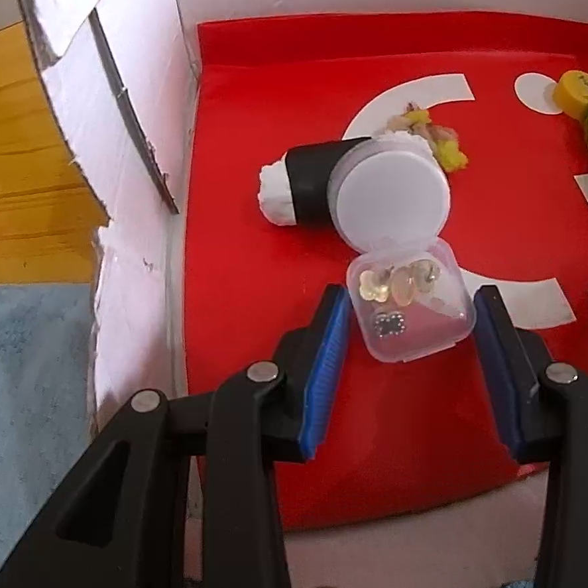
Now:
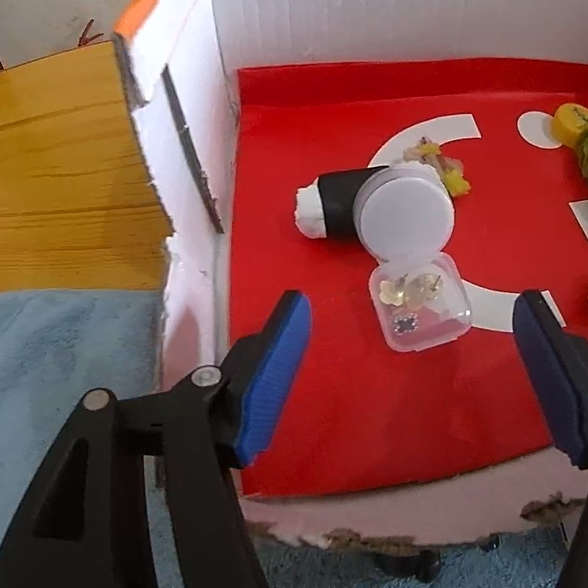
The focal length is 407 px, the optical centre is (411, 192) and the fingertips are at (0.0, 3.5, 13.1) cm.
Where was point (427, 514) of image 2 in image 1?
[422, 553]
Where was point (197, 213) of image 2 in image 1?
[143, 192]
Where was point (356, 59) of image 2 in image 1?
[333, 10]
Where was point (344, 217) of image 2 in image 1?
[316, 200]
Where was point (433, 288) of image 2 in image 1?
[428, 278]
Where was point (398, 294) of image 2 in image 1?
[381, 288]
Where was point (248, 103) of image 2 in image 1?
[210, 61]
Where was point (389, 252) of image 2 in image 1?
[371, 239]
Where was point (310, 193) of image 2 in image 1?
[276, 172]
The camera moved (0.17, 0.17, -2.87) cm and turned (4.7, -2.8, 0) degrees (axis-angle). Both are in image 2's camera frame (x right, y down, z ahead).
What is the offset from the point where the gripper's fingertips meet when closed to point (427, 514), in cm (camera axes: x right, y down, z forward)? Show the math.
Match in image 1: (422, 553)
Lens distortion: too large to triangulate
Estimated depth ≈ 8.8 cm
Right of the camera ≈ 0.4 cm
Down from the camera ≈ 9.1 cm
Offset = (right, down, depth) - fingertips = (0.4, 9.1, 8.8) - (0.0, 3.5, 13.1) = (0.4, 5.6, -4.3) cm
Would the fingertips close on that exact spot? no
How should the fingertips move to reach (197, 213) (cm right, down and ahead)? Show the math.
Match in image 1: (143, 192)
Lens distortion: too large to triangulate
Estimated depth ≈ 14.8 cm
Right of the camera ≈ -8.6 cm
Down from the camera ≈ 0.8 cm
Offset = (right, down, depth) - fingertips = (-8.6, 0.8, 14.8) - (0.0, 3.5, 13.1) = (-8.6, -2.7, 1.7) cm
Would the fingertips close on that exact spot? no
